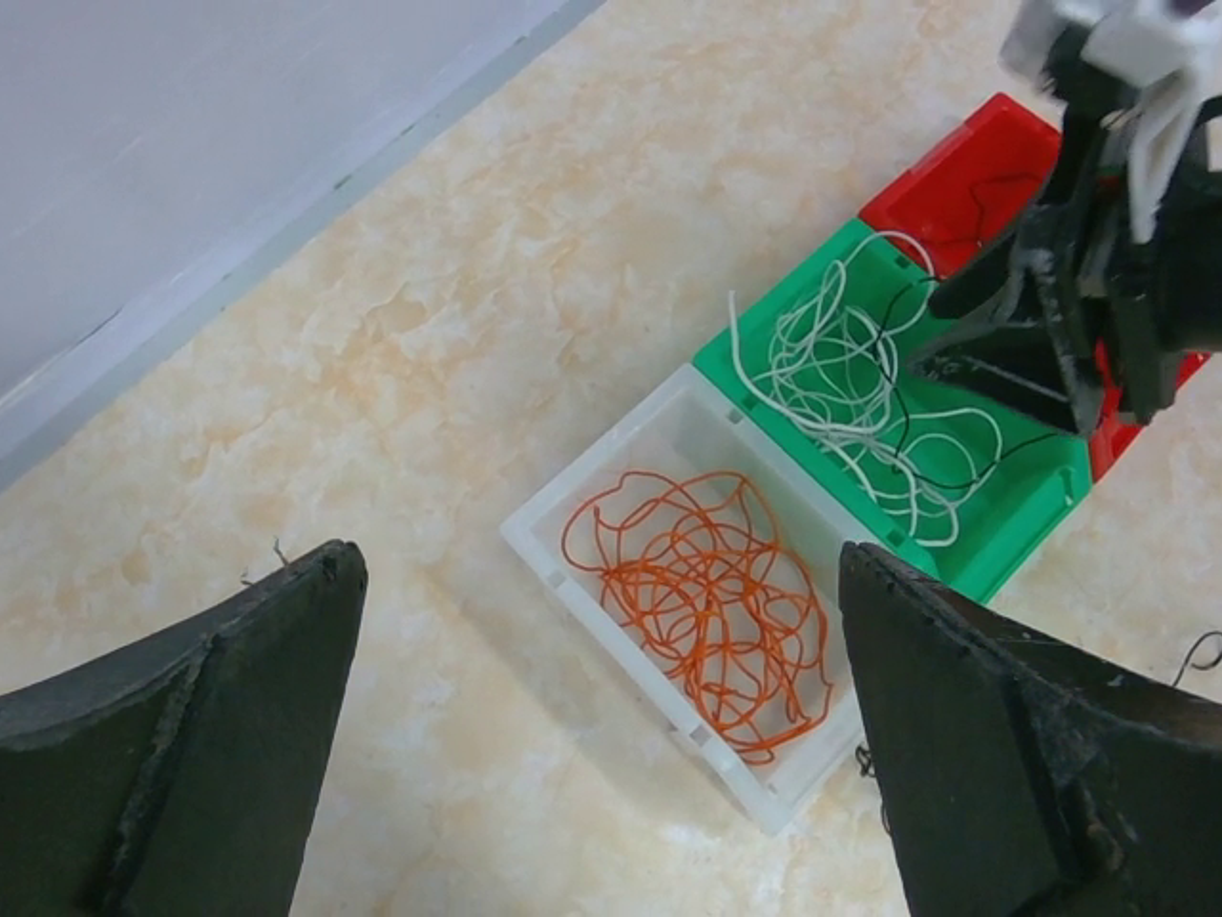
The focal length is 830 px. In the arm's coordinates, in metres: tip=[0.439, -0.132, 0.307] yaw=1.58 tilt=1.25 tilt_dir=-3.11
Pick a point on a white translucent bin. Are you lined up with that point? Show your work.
White translucent bin: pixel (682, 438)
Where the gripper would land, going straight down: (635, 709)
Offset right in the image ≈ 0.026 m
Offset up in the image ≈ 0.122 m
Image right, in the arm's axes = (cos(yaw), sin(yaw)) = (cos(1.58), sin(1.58)) = (-0.009, 1.000)
Image up, in the arm's axes = (-sin(yaw), cos(yaw)) = (-1.000, -0.009)
Move = offset right × image right + offset up × image up = 0.026 × (-0.009, 1.000) + 0.122 × (-1.000, -0.009) = (-0.122, 0.025) m
New position = tip + move = (0.439, -0.132) + (-0.122, 0.025) = (0.317, -0.107) m
Length of the move = √((-0.122)² + 0.025²) = 0.125 m
Lined up (within 0.02 m)? 0.125 ≥ 0.02, so no
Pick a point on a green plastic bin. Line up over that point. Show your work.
Green plastic bin: pixel (1037, 486)
Where the gripper would land, going straight down: (635, 709)
Offset right in the image ≈ 0.201 m
Offset up in the image ≈ 0.100 m
Image right, in the arm's axes = (cos(yaw), sin(yaw)) = (cos(1.58), sin(1.58)) = (-0.009, 1.000)
Image up, in the arm's axes = (-sin(yaw), cos(yaw)) = (-1.000, -0.009)
Move = offset right × image right + offset up × image up = 0.201 × (-0.009, 1.000) + 0.100 × (-1.000, -0.009) = (-0.102, 0.200) m
New position = tip + move = (0.439, -0.132) + (-0.102, 0.200) = (0.337, 0.068) m
Length of the move = √((-0.102)² + 0.200²) = 0.225 m
Lined up to begin with (within 0.02 m)? 0.225 ≥ 0.02, so no
